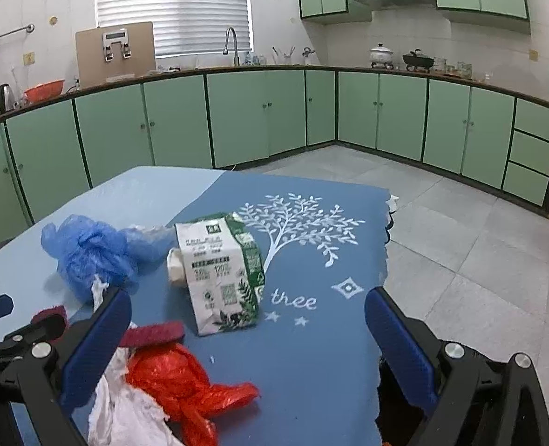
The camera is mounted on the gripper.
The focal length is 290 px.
> Quick one: depth of the surface at (55, 92)? Roughly is fine.
44 inches.
> Which sits in front relative to the camera, the surface at (440, 321) or the surface at (104, 244)?
The surface at (104, 244).
> Estimate the camera's range to the surface at (471, 125). Roughly is fine.
64 inches.
> Distance between the surface at (440, 321) and the surface at (87, 315) please
Roughly is fine.
39 inches.
